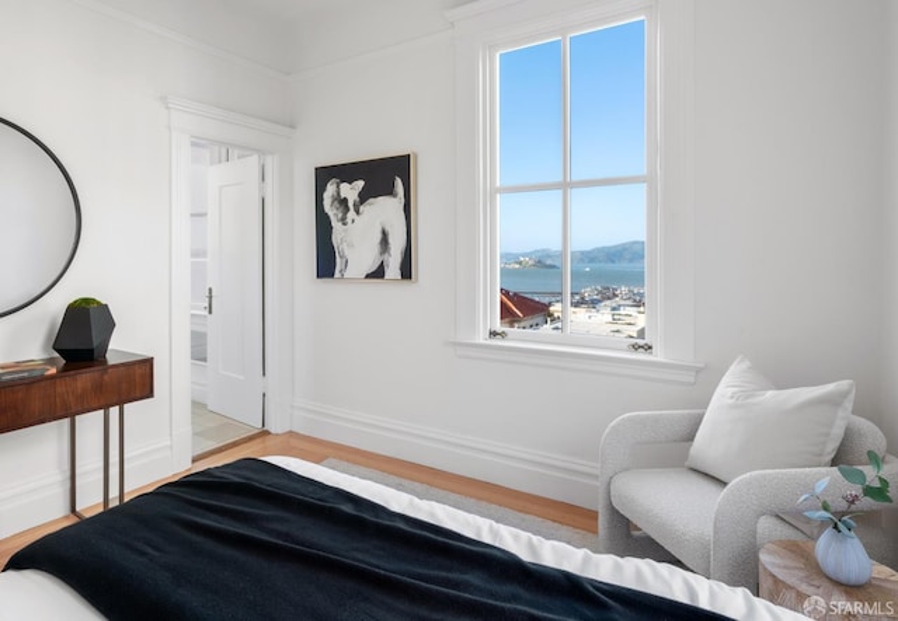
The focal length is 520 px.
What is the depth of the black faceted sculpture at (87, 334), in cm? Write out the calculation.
Endpoints: (83, 298), (83, 362)
True span ~ 30.1 cm
Span in the image = 362 - 298 = 64 px
Depth = focal length * true span / span in the image = 520 * 30.1 / 64 = 244.6 cm
